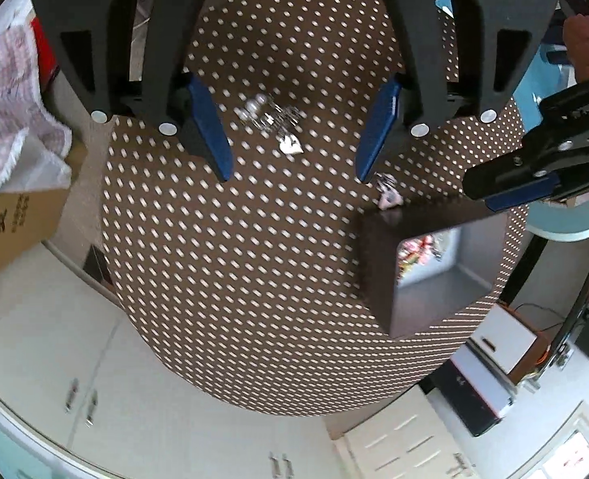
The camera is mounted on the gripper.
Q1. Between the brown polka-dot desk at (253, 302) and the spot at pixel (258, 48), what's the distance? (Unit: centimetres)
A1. 21.7 centimeters

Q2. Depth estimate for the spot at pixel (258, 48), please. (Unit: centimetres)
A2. 14.6 centimeters

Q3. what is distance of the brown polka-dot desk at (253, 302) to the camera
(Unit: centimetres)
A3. 22.5 centimeters

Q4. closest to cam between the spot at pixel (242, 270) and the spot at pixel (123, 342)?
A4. the spot at pixel (242, 270)

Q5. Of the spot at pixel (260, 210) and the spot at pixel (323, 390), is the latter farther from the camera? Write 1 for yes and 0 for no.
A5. 1

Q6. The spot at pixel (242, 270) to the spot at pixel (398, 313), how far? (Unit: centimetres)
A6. 14.9 centimeters

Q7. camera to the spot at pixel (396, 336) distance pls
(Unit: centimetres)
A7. 18.9 centimeters

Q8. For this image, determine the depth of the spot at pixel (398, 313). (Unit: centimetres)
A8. 21.5 centimeters

